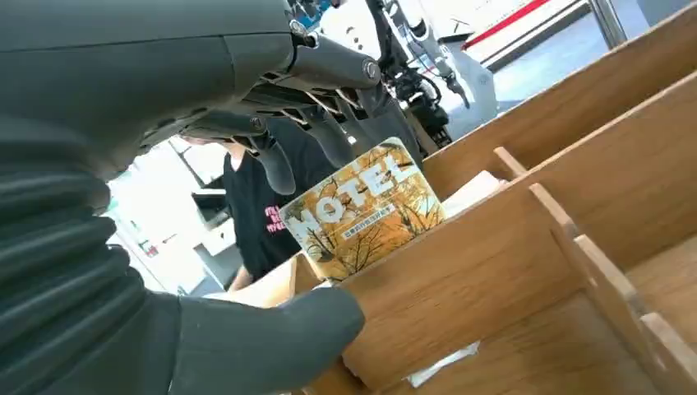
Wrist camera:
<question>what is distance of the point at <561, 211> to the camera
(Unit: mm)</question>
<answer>Around 106 mm.</answer>
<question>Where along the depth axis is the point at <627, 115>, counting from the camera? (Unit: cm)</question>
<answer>Maybe 11.4 cm.</answer>
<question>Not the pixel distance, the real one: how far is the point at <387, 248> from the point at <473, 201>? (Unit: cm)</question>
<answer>Approximately 3.8 cm.</answer>
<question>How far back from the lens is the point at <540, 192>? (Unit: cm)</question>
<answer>Close to 11.6 cm.</answer>
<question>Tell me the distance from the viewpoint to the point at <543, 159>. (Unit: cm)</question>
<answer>14.5 cm, roughly.</answer>
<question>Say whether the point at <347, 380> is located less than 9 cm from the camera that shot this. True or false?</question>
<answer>False</answer>
